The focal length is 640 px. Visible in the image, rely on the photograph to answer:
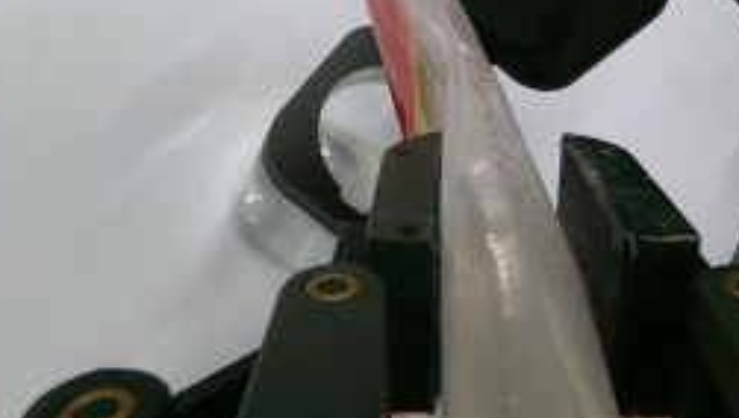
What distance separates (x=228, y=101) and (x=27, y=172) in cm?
8.2

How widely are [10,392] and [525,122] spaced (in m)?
0.258

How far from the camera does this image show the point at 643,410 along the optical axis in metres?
0.082

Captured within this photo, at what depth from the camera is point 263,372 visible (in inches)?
2.51

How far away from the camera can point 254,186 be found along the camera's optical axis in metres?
0.278

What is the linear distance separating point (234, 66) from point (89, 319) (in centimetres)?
12.2

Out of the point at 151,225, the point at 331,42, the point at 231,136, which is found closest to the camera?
the point at 151,225

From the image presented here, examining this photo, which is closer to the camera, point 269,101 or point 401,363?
point 401,363

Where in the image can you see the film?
(478, 269)

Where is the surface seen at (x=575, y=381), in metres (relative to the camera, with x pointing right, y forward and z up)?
(0.023, 0.071, -0.019)

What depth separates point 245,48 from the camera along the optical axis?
0.298 m

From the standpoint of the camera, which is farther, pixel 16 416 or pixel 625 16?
pixel 16 416

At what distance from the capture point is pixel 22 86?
26.1 centimetres

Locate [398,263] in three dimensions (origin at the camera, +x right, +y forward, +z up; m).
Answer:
(0.004, 0.081, -0.007)

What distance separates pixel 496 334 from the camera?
0.247ft

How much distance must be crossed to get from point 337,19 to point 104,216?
0.144 m

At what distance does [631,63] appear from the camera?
1.247 ft

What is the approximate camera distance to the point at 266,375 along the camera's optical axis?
0.063 metres
